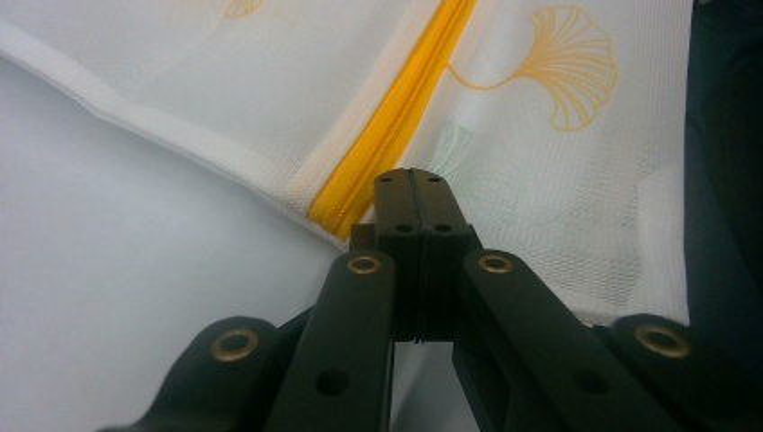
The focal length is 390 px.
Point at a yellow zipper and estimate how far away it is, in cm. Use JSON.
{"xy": [394, 112], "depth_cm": 12.0}
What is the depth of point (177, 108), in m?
0.118
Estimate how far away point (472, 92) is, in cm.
13.2
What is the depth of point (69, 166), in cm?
11.9
